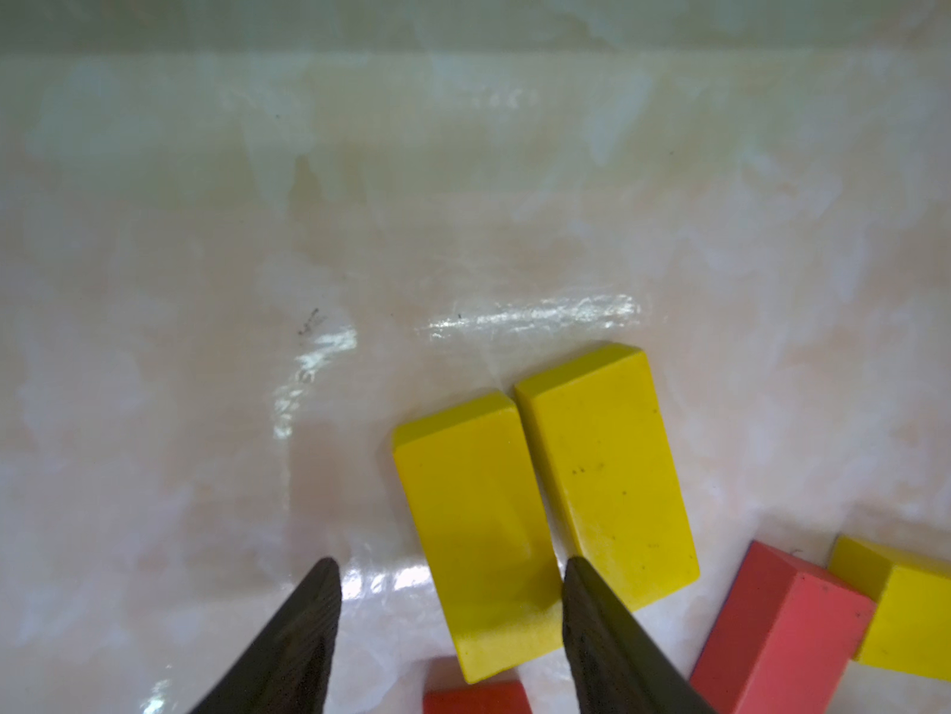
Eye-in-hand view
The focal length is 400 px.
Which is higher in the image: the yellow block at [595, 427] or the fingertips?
the yellow block at [595, 427]

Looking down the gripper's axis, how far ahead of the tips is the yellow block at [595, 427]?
1.5 centimeters

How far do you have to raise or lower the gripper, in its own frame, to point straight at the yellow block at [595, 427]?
3.0 centimeters up

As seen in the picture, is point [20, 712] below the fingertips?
yes

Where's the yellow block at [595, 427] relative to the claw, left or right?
right

